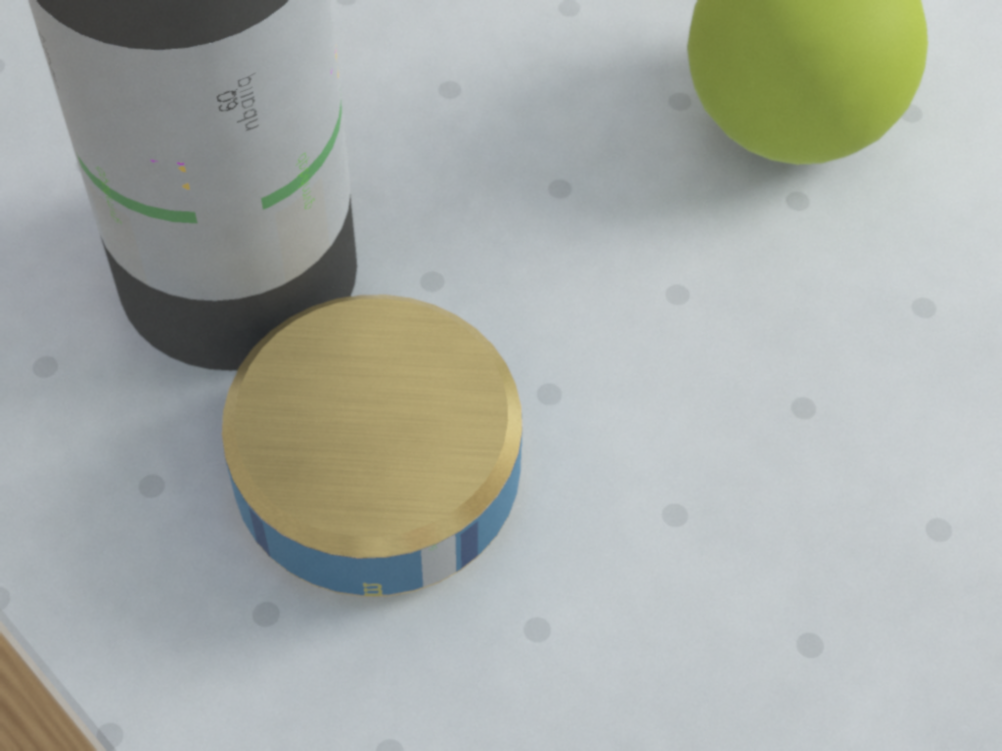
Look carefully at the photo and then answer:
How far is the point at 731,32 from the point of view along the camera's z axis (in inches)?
22.62

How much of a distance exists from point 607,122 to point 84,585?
9.01 inches

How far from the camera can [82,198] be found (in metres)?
0.611

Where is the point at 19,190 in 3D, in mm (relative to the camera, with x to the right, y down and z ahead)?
(-156, -60, 612)

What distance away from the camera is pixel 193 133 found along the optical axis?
47.7cm

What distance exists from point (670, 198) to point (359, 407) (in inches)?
5.57

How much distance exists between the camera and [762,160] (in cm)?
62.1

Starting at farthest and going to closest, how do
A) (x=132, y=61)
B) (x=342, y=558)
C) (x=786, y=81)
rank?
(x=786, y=81) → (x=342, y=558) → (x=132, y=61)

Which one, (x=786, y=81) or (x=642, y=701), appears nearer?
(x=642, y=701)

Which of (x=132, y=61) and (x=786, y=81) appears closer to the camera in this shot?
(x=132, y=61)

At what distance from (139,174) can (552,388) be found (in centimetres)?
14.8

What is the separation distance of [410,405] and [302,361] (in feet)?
0.112

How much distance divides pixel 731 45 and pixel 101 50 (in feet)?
0.681

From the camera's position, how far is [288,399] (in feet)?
1.748

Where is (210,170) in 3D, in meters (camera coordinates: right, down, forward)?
(-0.075, -0.053, 0.491)

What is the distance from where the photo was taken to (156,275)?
538mm

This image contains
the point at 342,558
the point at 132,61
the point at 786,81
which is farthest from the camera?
the point at 786,81

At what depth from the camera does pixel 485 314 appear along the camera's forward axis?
589 mm

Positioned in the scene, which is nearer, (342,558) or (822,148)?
(342,558)

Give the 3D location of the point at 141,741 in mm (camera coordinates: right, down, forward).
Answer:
(-99, 101, 518)

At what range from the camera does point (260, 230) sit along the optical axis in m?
0.520

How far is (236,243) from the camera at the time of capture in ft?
1.710

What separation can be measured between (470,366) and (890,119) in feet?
0.520
